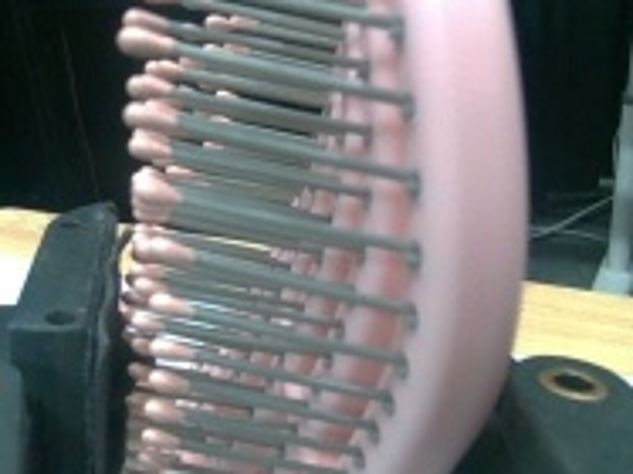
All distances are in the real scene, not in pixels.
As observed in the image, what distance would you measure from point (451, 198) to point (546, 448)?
0.025 metres

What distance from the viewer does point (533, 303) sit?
41.4 cm

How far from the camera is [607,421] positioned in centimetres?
7.4

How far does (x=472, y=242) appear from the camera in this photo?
6.2cm

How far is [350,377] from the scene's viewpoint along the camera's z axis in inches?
2.94

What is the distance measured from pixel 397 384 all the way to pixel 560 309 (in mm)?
355

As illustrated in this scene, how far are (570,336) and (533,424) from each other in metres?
0.328

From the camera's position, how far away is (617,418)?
0.075 m

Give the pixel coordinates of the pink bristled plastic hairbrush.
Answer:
[330, 218]

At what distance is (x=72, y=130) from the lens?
135.5 cm

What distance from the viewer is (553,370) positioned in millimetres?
82

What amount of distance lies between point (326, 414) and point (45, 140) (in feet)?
4.388

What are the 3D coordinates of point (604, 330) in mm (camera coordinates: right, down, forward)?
(135, 44, 391)

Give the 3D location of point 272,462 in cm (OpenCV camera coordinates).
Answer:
(-0.5, 2.5, 8.4)

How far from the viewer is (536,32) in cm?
156.3
